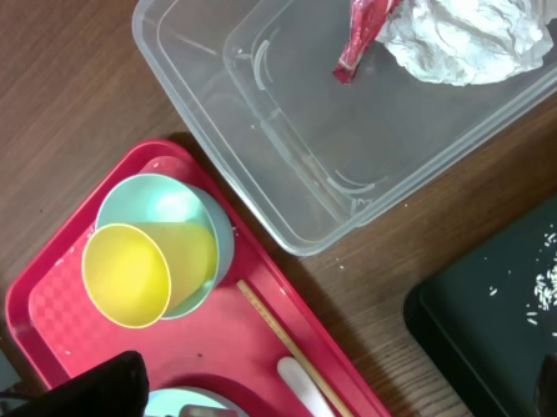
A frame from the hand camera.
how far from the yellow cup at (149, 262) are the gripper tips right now 259 mm
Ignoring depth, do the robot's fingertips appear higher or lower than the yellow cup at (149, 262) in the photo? lower
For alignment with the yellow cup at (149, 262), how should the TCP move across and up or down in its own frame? 148 mm left, then 84 mm down
